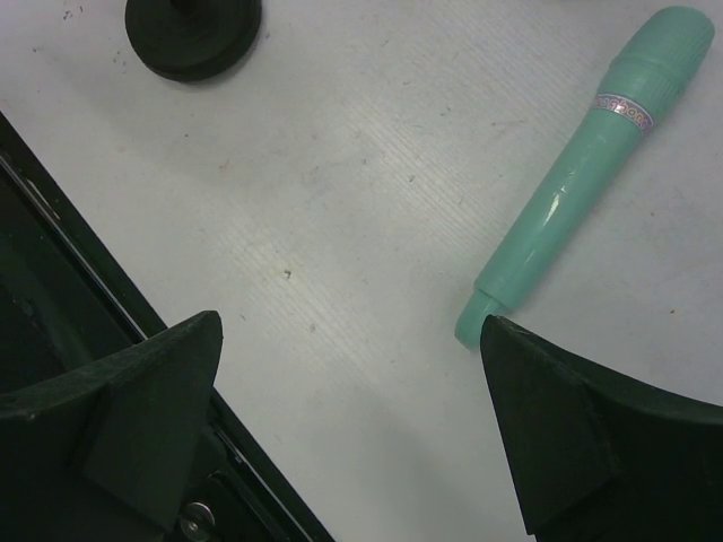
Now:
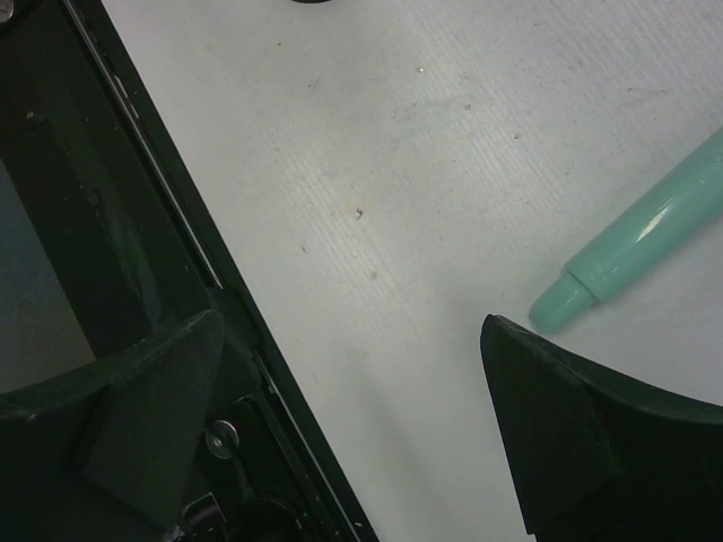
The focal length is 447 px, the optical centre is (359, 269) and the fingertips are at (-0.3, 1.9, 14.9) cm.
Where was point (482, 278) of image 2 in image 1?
[409, 309]
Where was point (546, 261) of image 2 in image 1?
[459, 282]
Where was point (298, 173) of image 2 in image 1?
[225, 248]
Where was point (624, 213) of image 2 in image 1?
[514, 223]
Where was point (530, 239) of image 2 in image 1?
[442, 266]
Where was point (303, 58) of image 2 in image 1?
[210, 144]
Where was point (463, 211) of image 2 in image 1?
[380, 253]
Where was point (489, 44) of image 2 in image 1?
[371, 105]
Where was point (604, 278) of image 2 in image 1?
[508, 287]
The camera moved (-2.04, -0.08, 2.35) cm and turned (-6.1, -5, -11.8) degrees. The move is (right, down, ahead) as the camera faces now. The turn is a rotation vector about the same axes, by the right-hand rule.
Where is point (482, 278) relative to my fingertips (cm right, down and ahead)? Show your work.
Same point in image 1: (409, 309)
Lens distortion: small
Without the rotation = (409, 309) rotated by (6.1, 5, 11.8) degrees = (444, 275)
Parallax in x = 444 - 482 = -38 px
Pixels from centre = 444 - 359 = 85 px
Depth = (focal length * move right - pixels from centre * move ahead) / parallax = (447 * (-2.04) - 85 * 2.35) / (-38) = (-911.88 - 199.75) / (-38) = -1111.63 / (-38) = 29.3 cm
Right of the camera = (x - centre x) * depth / focal length = (482 - 359) * 29.3 / 447 = 8.1 cm
Down from the camera = (y - centre y) * depth / focal length = (278 - 269) * 29.3 / 447 = 0.6 cm
From the fingertips = (right, down, depth) - fingertips = (8.1, 0.6, 29.3) - (-0.3, 1.9, 14.9) = (8.4, -1.3, 14.4) cm
Would the fingertips close on that exact spot? no
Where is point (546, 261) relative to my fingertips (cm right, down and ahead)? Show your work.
Same point in image 1: (459, 282)
Lens distortion: small
Without the rotation = (459, 282) rotated by (6.1, 5, 11.8) degrees = (501, 259)
Parallax in x = 501 - 546 = -45 px
Pixels from centre = 501 - 359 = 142 px
Depth = (focal length * move right - pixels from centre * move ahead) / parallax = (447 * (-2.04) - 142 * 2.35) / (-45) = (-911.88 - 333.7) / (-45) = -1245.58 / (-45) = 27.7 cm
Right of the camera = (x - centre x) * depth / focal length = (546 - 359) * 27.7 / 447 = 11.6 cm
Down from the camera = (y - centre y) * depth / focal length = (261 - 269) * 27.7 / 447 = -0.5 cm
From the fingertips = (right, down, depth) - fingertips = (11.6, -0.5, 27.7) - (-0.3, 1.9, 14.9) = (11.9, -2.4, 12.8) cm
Would the fingertips close on that exact spot? no
